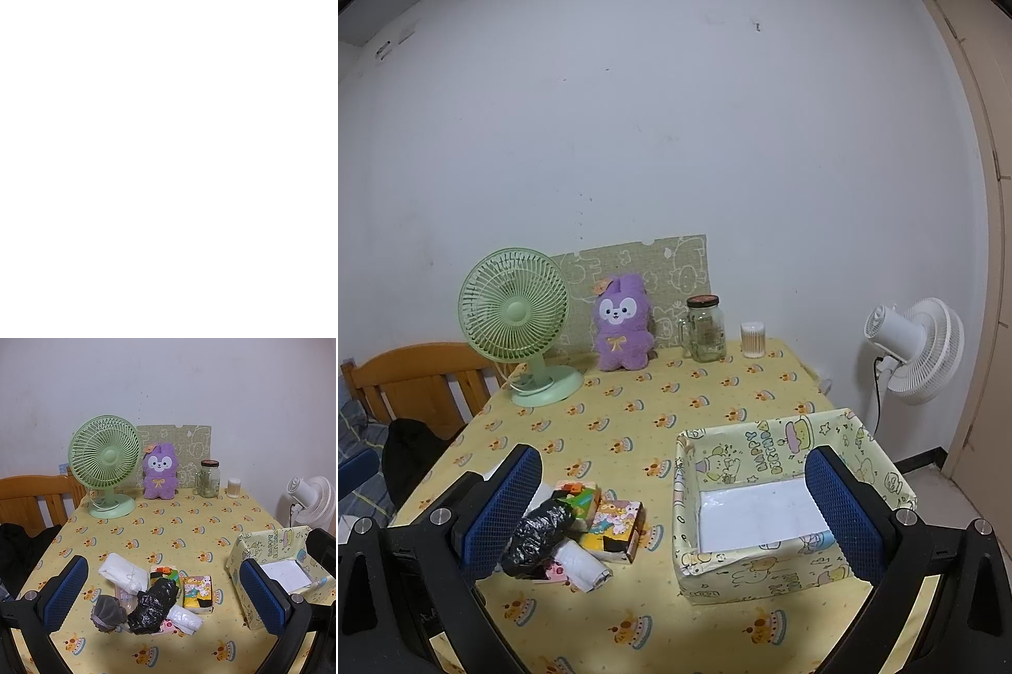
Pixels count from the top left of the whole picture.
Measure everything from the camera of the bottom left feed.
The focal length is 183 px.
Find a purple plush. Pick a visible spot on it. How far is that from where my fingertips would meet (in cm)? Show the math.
Where the fingertips would meet: at (162, 552), depth ≈ 13.1 cm
Purple plush: at (160, 473), depth ≈ 66.8 cm
Forward = object depth − fingertip depth = 66.8 − 13.1 = 53.7 cm
Right of the fingertips ≈ -0.9 cm
Down from the fingertips ≈ -15.3 cm
Distance = √(forward² + right² + down²) = √(53.7² + (-0.9)² + (-15.3)²) = 55.8 cm
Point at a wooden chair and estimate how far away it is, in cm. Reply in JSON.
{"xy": [22, 499], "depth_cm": 74.0}
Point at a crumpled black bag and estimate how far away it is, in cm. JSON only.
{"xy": [155, 604], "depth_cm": 23.8}
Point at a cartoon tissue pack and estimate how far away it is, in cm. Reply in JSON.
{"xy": [197, 593], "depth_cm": 28.0}
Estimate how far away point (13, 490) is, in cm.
71.5
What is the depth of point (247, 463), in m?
0.771
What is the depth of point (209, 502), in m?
0.663
